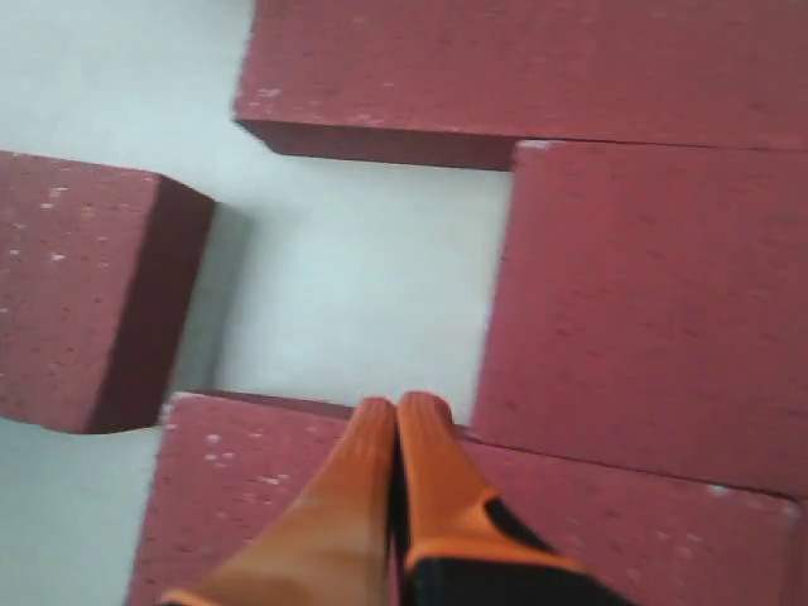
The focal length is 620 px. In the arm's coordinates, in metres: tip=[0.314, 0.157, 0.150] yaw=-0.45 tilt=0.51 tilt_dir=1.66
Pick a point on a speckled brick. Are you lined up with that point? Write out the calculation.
Speckled brick: at (102, 243)
Where the gripper would land: (480, 385)
Gap right in the image ≈ -0.168 m
Gap up in the image ≈ 0.056 m
Image right, in the arm's axes = (cos(yaw), sin(yaw)) = (cos(-0.45), sin(-0.45)) = (0.900, -0.435)
Image up, in the arm's axes = (-sin(yaw), cos(yaw)) = (0.435, 0.900)
Move = gap right · image right + gap up · image up = -0.168 · (0.900, -0.435) + 0.056 · (0.435, 0.900) = (-0.127, 0.123) m
Target = tip + move = (0.314, 0.157) + (-0.127, 0.123) = (0.187, 0.280) m
Distance to move = √((-0.127)² + 0.123²) = 0.177 m
Lined up (within 0.02 m)? 0.177 ≥ 0.02, so no
